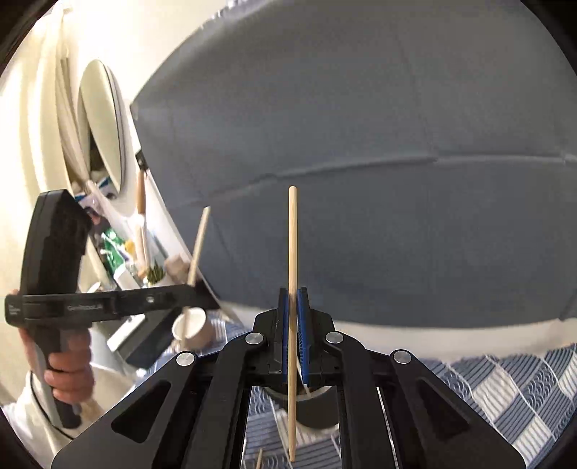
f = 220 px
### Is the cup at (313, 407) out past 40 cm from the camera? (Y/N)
N.

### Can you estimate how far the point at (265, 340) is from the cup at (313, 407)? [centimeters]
Roughly 18.4 cm.

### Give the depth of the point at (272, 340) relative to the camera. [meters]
Roughly 0.083 m.

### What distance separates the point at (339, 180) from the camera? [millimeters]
Roughly 268 mm.

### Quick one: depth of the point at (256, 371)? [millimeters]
Roughly 68 mm.

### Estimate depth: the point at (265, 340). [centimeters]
Roughly 7.9 cm.

